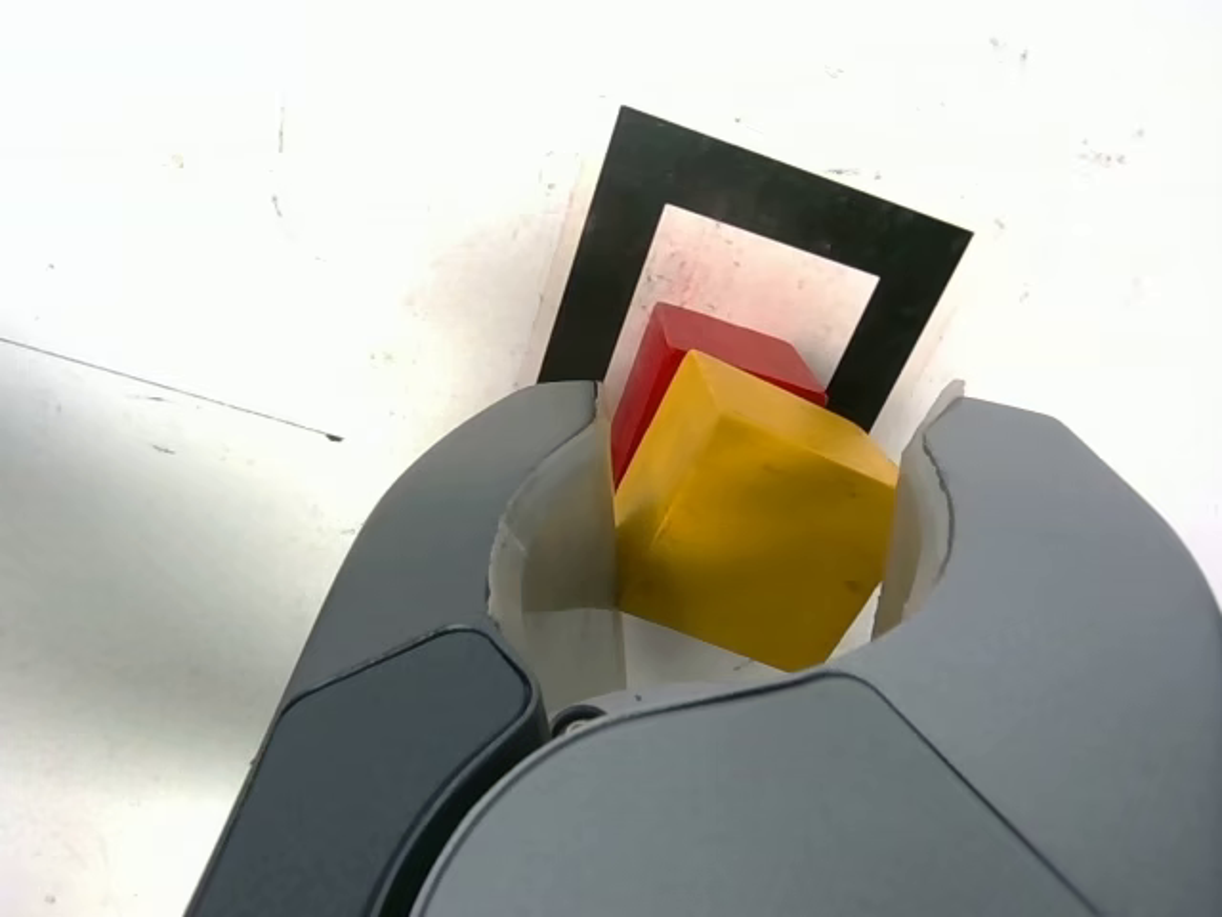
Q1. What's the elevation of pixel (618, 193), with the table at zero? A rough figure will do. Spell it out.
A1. Zero inches.

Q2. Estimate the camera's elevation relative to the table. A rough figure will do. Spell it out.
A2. Eight inches.

